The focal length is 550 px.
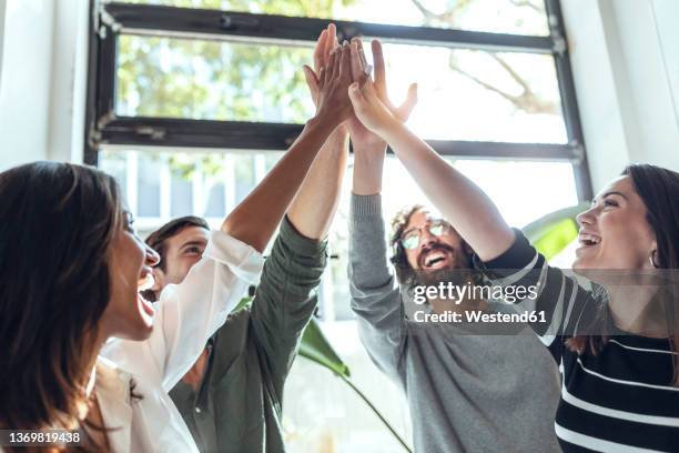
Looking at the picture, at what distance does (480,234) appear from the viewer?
858 millimetres

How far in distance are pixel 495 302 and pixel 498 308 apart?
15mm

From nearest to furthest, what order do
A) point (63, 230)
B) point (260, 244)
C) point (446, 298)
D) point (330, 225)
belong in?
point (63, 230) < point (260, 244) < point (330, 225) < point (446, 298)

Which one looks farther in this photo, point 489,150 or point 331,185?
point 489,150

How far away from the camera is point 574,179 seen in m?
1.77

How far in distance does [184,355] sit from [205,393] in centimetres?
25

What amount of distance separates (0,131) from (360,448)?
107 cm

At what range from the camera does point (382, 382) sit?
4.64 ft

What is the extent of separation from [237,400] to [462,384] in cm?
42

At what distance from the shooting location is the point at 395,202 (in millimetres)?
1597

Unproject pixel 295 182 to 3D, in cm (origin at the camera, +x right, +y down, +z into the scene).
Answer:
(-6, -6, 78)

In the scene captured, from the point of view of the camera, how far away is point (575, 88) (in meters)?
1.82

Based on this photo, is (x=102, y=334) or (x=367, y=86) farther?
(x=367, y=86)

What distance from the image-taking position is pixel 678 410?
0.79 m

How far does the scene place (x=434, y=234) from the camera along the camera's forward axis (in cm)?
125

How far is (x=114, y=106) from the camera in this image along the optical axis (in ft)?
4.81

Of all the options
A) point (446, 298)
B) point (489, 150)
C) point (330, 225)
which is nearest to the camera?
point (330, 225)

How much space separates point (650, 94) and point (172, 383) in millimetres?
1522

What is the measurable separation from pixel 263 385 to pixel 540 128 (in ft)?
4.17

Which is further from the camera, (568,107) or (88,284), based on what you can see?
(568,107)

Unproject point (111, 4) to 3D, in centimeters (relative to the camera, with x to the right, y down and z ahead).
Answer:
(-63, -61, 152)

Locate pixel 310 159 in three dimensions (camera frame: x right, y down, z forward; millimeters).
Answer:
(-44, -100, 816)

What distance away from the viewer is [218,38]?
1.58m
